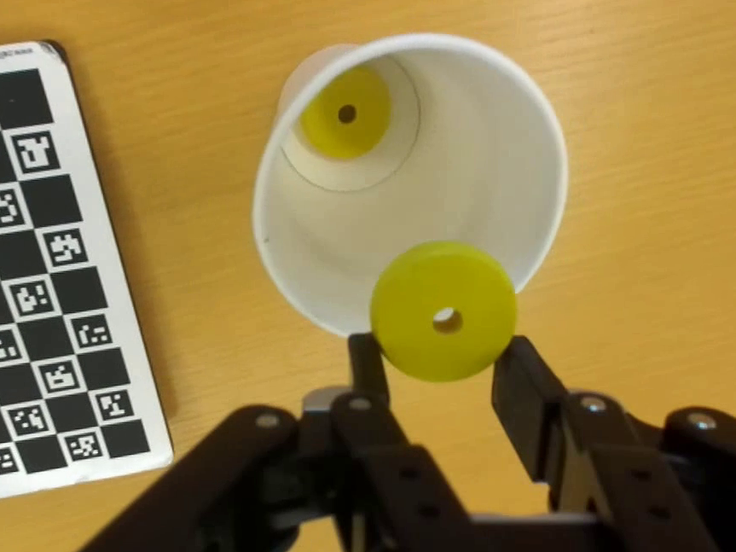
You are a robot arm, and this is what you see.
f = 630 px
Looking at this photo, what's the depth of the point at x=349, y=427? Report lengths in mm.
Roughly 118 mm
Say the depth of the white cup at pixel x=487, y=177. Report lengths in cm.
Roughly 21.6 cm
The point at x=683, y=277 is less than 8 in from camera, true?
No
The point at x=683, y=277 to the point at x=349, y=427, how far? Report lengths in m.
Roughly 0.280 m
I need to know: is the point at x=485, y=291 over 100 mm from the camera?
Yes
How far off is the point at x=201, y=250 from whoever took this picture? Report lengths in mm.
Roughly 279 mm
